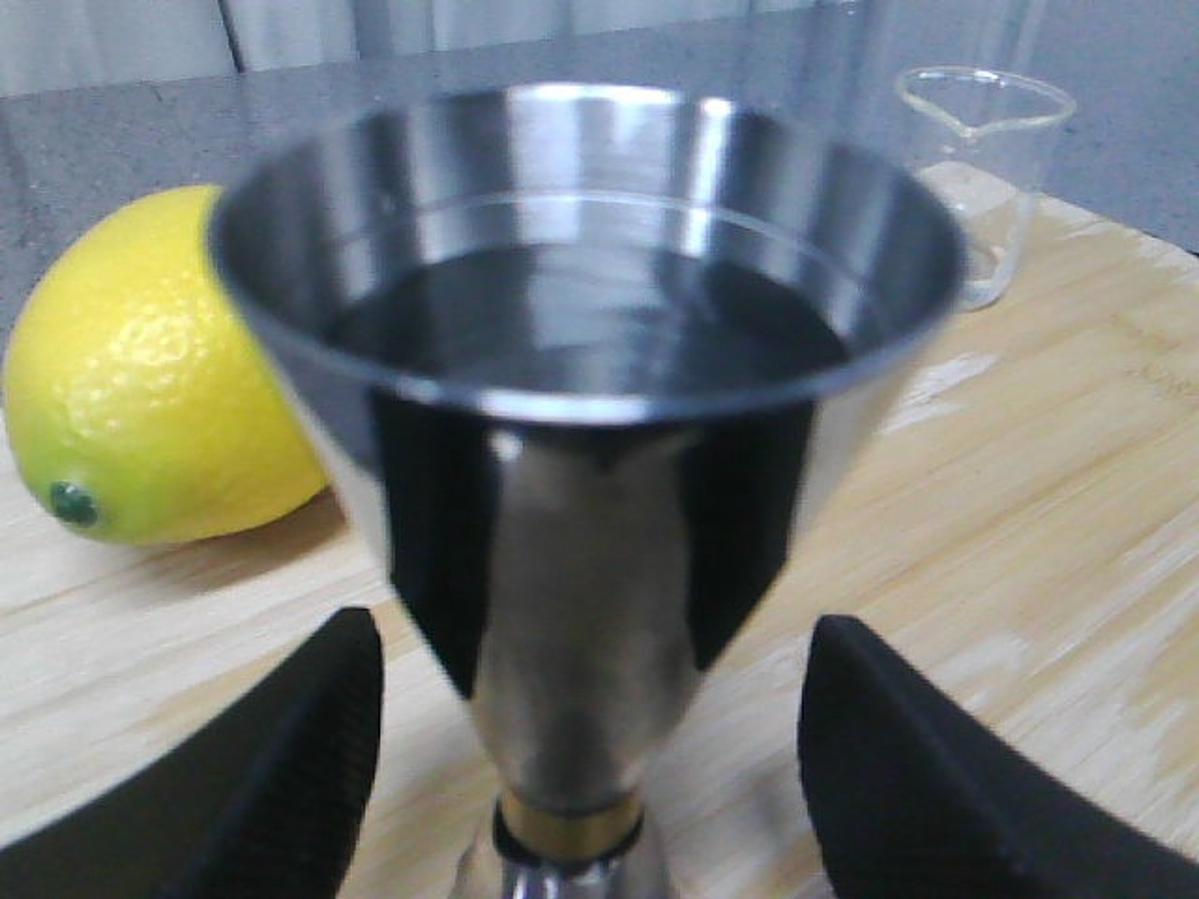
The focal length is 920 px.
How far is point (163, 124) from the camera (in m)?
0.447
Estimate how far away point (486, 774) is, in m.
0.153
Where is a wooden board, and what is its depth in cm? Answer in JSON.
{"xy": [1008, 532], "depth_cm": 20.8}
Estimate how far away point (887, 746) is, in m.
0.094
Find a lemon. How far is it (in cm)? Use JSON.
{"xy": [156, 435], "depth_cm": 15.5}
